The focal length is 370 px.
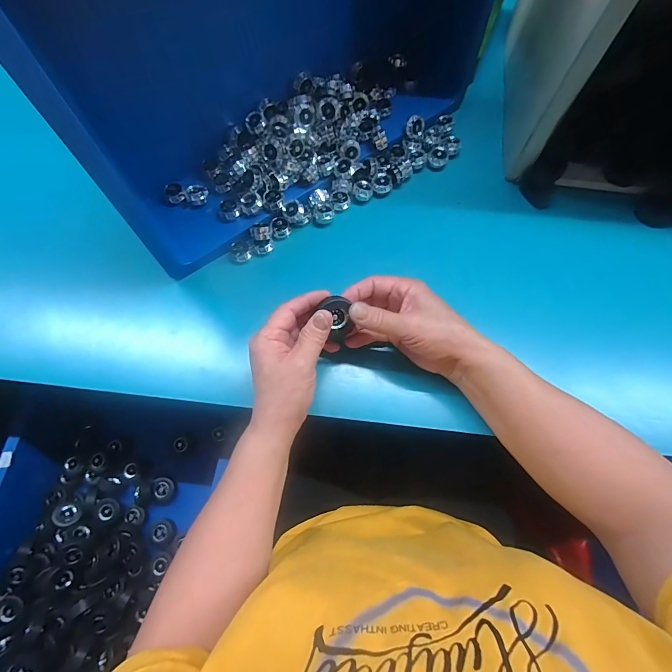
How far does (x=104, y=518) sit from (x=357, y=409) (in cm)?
43.5

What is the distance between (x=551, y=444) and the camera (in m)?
0.311

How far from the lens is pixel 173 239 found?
16.02 inches

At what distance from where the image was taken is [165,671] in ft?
0.766

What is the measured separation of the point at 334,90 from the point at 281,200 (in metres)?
0.155

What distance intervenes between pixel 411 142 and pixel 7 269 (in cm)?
108.0

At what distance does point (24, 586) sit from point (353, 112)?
75.9cm

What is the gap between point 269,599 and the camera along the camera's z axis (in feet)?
0.796

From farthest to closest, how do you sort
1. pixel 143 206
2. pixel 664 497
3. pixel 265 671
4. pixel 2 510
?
pixel 2 510 → pixel 143 206 → pixel 664 497 → pixel 265 671

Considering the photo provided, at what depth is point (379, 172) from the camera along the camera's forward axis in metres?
0.461

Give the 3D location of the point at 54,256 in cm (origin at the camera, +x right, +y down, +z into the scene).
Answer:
(-80.1, -22.7, 102.9)

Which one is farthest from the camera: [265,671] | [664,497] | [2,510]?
[2,510]

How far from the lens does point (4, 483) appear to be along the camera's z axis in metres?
0.474

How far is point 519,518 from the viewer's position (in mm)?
491

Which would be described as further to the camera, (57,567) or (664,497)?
(57,567)

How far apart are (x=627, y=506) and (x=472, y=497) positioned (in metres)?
0.254

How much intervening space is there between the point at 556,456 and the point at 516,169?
0.345 metres

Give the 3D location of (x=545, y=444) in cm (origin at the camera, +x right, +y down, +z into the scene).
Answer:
(17.6, 9.2, 31.3)

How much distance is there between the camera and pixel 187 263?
395 millimetres

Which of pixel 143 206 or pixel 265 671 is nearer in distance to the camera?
pixel 265 671

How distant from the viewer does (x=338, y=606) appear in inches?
8.98

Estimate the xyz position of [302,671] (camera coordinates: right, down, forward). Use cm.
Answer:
(-1.8, 17.8, 19.2)
